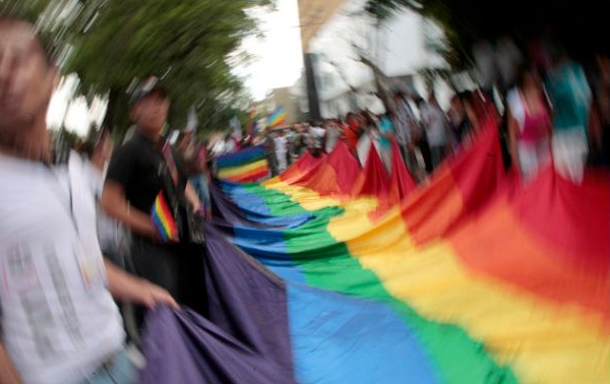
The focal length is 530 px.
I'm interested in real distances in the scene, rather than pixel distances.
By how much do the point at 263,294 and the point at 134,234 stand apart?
94cm

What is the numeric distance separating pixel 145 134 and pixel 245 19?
5.62 metres

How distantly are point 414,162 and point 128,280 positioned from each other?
581 centimetres

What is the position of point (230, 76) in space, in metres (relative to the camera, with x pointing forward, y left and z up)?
(16.11, 2.28, 3.51)

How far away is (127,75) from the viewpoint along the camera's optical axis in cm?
706

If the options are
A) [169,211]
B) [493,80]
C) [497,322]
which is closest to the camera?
[497,322]

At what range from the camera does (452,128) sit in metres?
6.22

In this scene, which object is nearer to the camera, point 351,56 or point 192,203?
point 192,203

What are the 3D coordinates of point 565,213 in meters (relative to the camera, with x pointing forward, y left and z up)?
(2.99, -1.43, -0.12)

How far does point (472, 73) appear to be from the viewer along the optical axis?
18.8 ft

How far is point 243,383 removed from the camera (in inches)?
64.8

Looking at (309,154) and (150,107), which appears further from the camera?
(309,154)

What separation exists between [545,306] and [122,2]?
5.61 metres

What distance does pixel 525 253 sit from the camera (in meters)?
3.10

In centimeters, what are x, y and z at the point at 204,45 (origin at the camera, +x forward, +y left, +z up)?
(1024, 194, 285)

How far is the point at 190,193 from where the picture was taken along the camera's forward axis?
4059 millimetres

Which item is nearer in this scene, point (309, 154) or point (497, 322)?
point (497, 322)

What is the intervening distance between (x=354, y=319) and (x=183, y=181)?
1570 mm

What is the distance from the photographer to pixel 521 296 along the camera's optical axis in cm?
280

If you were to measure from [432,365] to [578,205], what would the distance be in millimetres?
1280

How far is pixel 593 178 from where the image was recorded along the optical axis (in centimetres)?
292

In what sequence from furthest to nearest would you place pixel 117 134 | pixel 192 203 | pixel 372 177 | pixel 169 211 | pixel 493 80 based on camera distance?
pixel 372 177
pixel 117 134
pixel 493 80
pixel 192 203
pixel 169 211

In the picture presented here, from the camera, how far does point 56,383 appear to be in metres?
1.21
